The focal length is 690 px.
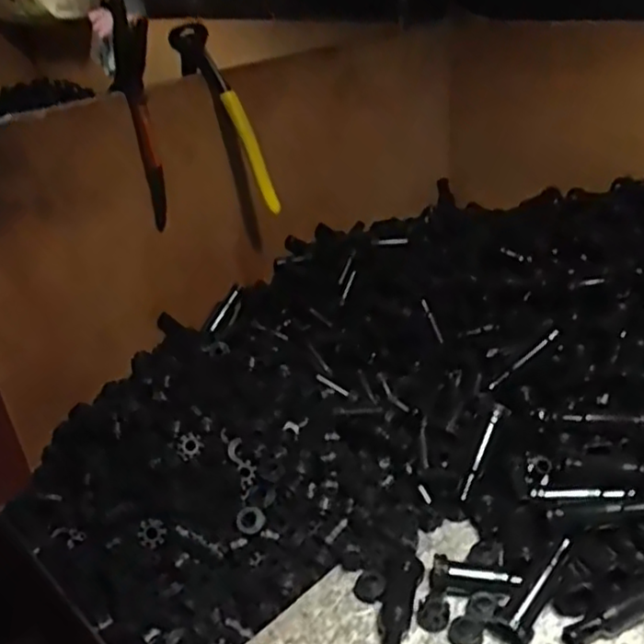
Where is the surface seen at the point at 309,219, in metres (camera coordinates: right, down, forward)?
(-0.013, -0.106, 0.712)

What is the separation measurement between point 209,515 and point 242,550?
0.111 ft

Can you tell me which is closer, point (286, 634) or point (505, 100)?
point (286, 634)

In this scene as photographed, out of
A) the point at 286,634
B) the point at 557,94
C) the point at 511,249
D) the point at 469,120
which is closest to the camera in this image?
the point at 286,634

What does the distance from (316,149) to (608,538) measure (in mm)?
447

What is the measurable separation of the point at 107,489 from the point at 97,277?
193 mm

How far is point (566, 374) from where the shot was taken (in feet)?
1.719

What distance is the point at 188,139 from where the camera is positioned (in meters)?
0.607

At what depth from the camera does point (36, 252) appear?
53.3 centimetres

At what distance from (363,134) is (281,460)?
394 millimetres

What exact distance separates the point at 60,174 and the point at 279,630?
0.371 m

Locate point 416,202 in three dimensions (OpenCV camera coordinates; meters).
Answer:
(0.114, -0.143, 0.829)

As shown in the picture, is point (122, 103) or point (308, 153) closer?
point (122, 103)

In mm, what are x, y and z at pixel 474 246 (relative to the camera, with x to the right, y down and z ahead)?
(151, -75, 681)

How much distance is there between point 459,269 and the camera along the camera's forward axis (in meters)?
0.652

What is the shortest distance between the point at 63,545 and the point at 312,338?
0.270 m

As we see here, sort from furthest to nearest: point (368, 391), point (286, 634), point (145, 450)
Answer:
1. point (368, 391)
2. point (145, 450)
3. point (286, 634)

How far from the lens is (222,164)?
656 mm

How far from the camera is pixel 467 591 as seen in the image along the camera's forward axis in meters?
0.424

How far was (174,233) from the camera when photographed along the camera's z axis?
2.127 feet

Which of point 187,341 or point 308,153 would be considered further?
point 308,153

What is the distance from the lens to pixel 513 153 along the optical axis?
2.635ft

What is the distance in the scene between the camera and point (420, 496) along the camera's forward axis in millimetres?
493
